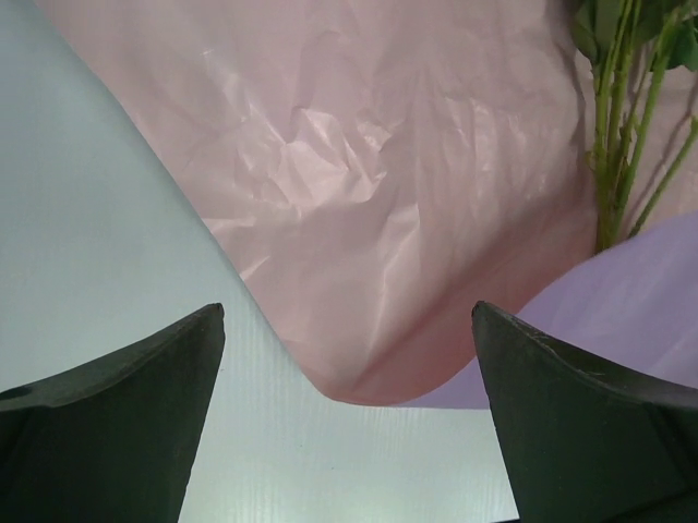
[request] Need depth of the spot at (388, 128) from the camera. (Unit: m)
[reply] 0.239 metres.
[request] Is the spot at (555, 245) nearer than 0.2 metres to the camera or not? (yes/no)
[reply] No.
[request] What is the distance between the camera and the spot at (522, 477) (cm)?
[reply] 10.8 centimetres.
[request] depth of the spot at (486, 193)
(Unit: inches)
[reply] 10.9 inches.
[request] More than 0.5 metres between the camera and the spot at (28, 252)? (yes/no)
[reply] No.
